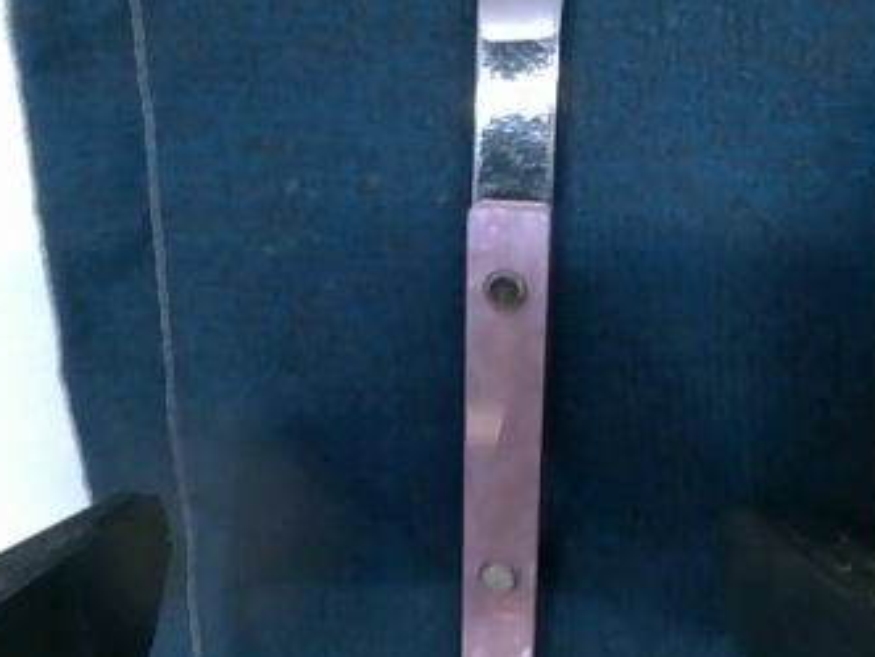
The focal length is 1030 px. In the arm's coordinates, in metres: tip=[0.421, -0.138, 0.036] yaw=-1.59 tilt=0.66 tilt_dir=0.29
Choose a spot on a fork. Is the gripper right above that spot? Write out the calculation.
Fork: pixel (512, 407)
Going straight down, the gripper lands at: (453, 484)
Offset right in the image ≈ 0.010 m
Offset up in the image ≈ 0.013 m
Image right, in the arm's axes = (cos(yaw), sin(yaw)) = (cos(-1.59), sin(-1.59)) = (-0.019, -1.000)
Image up, in the arm's axes = (-sin(yaw), cos(yaw)) = (1.000, -0.019)
Move = offset right × image right + offset up × image up = 0.010 × (-0.019, -1.000) + 0.013 × (1.000, -0.019) = (0.013, -0.010) m
Goal = tip + move = (0.421, -0.138) + (0.013, -0.010) = (0.434, -0.148) m
Length of the move = √(0.013² + (-0.010)²) = 0.016 m
Lined up (within 0.02 m)? 0.016 < 0.02, so yes
